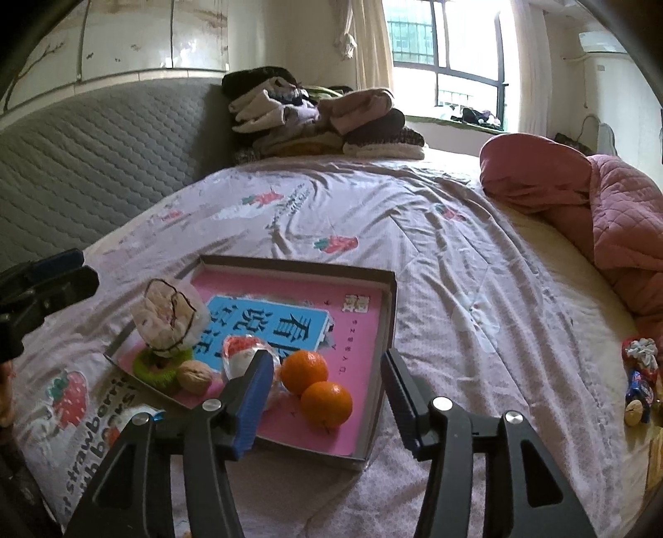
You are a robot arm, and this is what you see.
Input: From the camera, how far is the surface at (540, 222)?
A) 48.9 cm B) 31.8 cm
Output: A) 48.9 cm
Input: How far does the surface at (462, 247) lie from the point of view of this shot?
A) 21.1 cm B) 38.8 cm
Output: B) 38.8 cm
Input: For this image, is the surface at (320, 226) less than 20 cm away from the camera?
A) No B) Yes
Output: A) No
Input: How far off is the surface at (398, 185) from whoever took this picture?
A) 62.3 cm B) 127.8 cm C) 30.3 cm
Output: A) 62.3 cm
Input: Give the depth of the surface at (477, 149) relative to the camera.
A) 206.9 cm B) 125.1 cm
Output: A) 206.9 cm
